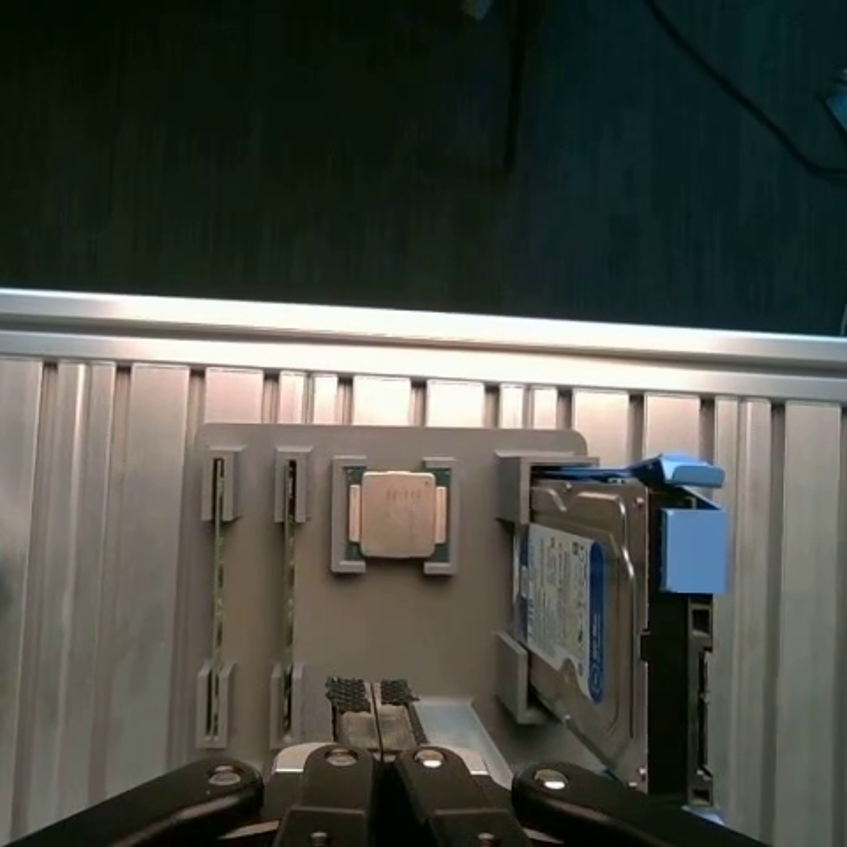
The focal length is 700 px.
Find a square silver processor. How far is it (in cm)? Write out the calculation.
Position in the image: (399, 498)
Endpoints: (397, 472), (397, 558)
Size in the image = 558 − 472 = 86 px
Physical size ≈ 4.4 cm
Depth = focal length × physical size ÷ size in the image = 700 × 4.4 ÷ 86 = 35.8 cm
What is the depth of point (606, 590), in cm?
24.7
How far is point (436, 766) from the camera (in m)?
0.106
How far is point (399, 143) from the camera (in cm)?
126.0
